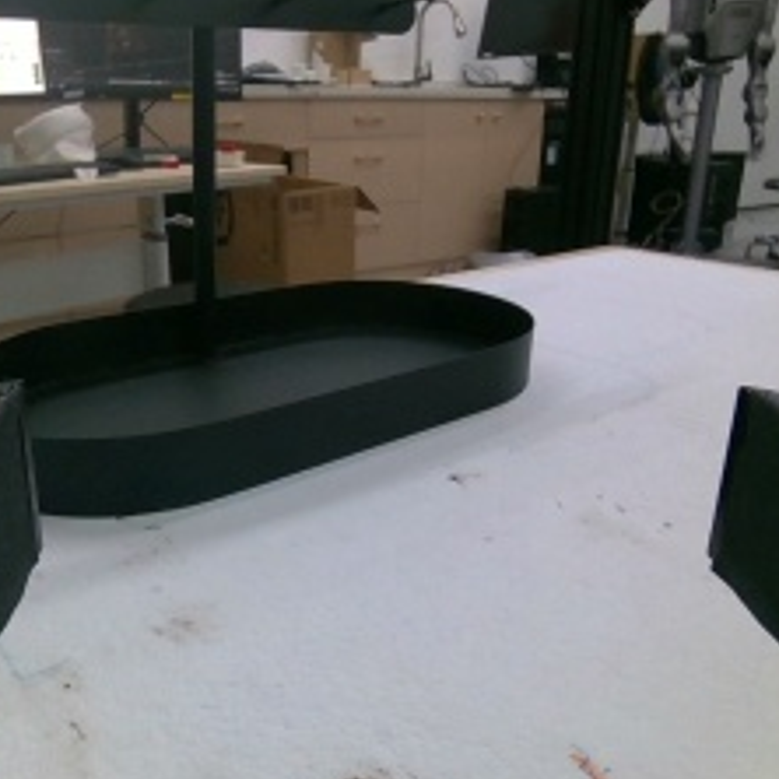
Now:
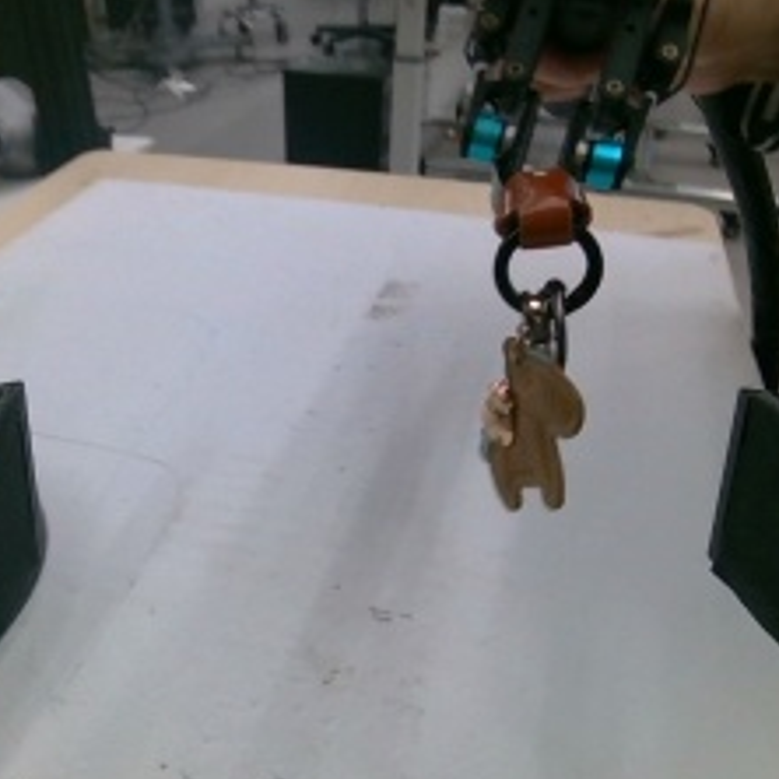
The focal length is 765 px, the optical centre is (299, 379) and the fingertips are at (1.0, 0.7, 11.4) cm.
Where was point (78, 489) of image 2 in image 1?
[559, 370]
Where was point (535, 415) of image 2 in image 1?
out of view
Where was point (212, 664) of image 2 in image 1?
[660, 467]
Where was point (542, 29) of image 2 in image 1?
out of view
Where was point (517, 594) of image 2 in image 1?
out of view
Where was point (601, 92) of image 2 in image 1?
out of view
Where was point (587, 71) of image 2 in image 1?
out of view
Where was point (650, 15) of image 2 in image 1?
out of view
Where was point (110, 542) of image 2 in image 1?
[582, 396]
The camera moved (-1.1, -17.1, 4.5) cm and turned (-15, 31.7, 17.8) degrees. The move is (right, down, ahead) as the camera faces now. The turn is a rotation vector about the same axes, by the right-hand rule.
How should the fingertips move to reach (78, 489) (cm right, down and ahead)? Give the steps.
Same point in image 1: (559, 370)
Lens distortion: small
Without the rotation = (559, 370) rotated by (15, -31.7, -17.8) degrees = (81, 151)
Disparity in y = 151 - 489 = -338 px
Pixels from centre = 151 - 379 = -228 px
Depth = (focal length × move down - pixels from centre × move ahead) / disparity = (765 × (-17.1) - (-228) × 4.5) / (-338) = (-13081.5 - (-1026)) / (-338) = -12055.5 / (-338) = 35.7 cm
Right of the camera = (x - centre x) × depth / focal length = (78 - 299) × 35.7 / 765 = -10.3 cm
Down from the camera = (y - centre y) × depth / focal length = (489 - 379) × 35.7 / 765 = 5.1 cm
From the fingertips = (right, down, depth) - fingertips = (-10.3, 5.1, 35.7) - (1.0, 0.7, 11.4) = (-11.3, 4.4, 24.3) cm
Between the fingers? no
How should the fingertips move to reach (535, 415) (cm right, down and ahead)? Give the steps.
Same point in image 1: out of view, so can't triangulate
Depth ≈ 20.3 cm
Right of the camera = (x - centre x) × depth / focal length = (535 - 299) × 20.3 / 765 = 6.3 cm
Down from the camera = (y - centre y) × depth / focal length = (415 - 379) × 20.3 / 765 = 1.0 cm
From the fingertips = (right, down, depth) - fingertips = (6.3, 1.0, 20.3) - (1.0, 0.7, 11.4) = (5.3, 0.3, 8.9) cm
Between the fingers? no
